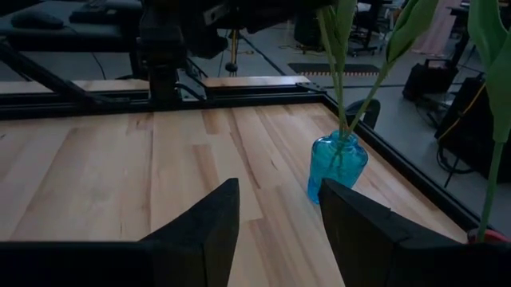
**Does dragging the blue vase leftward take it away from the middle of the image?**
no

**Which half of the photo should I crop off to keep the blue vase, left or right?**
left

